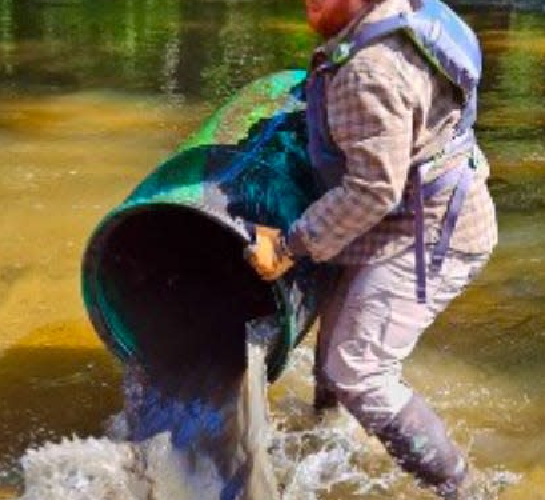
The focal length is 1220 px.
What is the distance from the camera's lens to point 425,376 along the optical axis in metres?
5.27

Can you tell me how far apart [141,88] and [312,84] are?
7.44 metres

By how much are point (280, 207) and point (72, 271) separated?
266 cm

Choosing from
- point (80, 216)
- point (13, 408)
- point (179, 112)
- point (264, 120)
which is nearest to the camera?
point (264, 120)

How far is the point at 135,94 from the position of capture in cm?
1078

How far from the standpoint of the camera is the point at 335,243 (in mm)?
3647

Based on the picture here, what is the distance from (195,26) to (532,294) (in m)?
10.2

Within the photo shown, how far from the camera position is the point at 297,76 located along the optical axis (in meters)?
4.57

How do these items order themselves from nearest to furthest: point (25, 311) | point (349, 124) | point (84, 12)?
point (349, 124) → point (25, 311) → point (84, 12)

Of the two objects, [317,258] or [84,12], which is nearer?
[317,258]

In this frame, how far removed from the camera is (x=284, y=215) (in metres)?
3.96

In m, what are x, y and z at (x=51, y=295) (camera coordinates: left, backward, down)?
(1.11, -6.08, 0.23)

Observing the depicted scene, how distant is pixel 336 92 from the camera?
351 cm

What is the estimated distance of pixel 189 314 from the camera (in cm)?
476

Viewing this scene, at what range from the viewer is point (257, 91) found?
14.6ft

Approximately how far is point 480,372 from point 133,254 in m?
1.67

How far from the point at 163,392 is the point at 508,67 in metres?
8.79

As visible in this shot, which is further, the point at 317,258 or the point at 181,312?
the point at 181,312

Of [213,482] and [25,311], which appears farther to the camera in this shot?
[25,311]

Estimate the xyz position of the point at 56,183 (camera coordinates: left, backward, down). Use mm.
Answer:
(1401, -7873, -432)

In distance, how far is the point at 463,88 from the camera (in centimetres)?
364

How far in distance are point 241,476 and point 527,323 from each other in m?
2.39

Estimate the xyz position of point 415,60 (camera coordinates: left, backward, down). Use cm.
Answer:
(-41, -353, -55)
